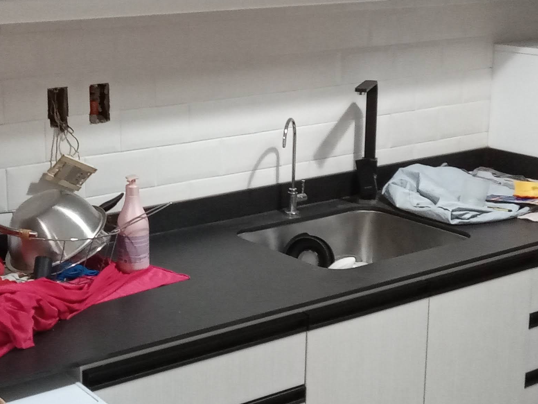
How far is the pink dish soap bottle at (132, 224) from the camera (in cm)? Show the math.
Edges: (131, 176), (132, 272)
Actual size ~ 21.2 cm
Size in pixels = sqrt((132 - 131)**2 + (272 - 176)**2) = 96 px
Focal length ~ 1170 px
Distance = focal length * actual size / size in pixels = 1170 * 21.2 / 96 = 258.4 cm
